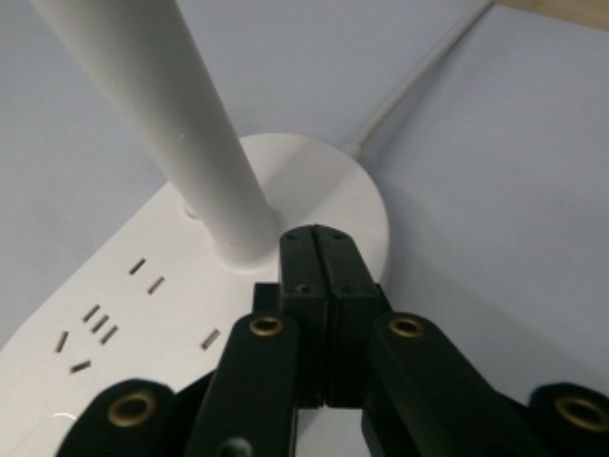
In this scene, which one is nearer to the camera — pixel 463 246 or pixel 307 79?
pixel 463 246

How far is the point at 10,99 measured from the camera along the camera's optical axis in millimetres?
272

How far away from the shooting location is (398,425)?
0.065 m

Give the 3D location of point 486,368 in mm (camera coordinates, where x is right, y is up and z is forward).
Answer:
(63, -49, 149)

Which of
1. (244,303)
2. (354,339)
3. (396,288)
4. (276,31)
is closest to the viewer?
(354,339)

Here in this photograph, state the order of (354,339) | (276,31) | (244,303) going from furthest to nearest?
(276,31), (244,303), (354,339)

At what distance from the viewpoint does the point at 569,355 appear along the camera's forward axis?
147mm

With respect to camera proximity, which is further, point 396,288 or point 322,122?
point 322,122

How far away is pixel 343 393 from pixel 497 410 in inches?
1.23

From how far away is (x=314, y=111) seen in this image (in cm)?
21.8

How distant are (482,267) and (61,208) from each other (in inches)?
8.24

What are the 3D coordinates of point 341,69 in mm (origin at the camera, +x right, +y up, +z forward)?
(20, 87, 228)

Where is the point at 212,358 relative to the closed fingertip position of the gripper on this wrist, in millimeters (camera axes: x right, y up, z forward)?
(-30, -37, 22)

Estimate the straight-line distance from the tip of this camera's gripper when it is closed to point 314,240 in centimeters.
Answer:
1.3

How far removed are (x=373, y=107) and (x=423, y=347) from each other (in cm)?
16.7

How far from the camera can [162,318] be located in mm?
144

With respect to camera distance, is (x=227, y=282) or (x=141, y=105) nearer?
(x=141, y=105)

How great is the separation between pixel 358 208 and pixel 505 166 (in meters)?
0.076

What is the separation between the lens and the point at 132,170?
22.0 cm

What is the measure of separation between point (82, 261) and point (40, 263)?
0.025 meters

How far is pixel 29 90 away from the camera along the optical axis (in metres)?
0.272

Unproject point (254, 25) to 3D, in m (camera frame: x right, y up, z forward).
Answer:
(-0.032, 0.129, 0.260)

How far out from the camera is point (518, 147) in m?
0.187

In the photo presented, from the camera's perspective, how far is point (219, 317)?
141 mm

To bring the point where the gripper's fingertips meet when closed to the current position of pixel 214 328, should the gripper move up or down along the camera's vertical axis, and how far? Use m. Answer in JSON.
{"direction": "down", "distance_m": 0.028}

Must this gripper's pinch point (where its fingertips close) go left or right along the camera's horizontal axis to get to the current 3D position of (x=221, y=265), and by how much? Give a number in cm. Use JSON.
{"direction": "left", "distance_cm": 3.0}

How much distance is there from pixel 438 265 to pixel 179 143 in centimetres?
11.7
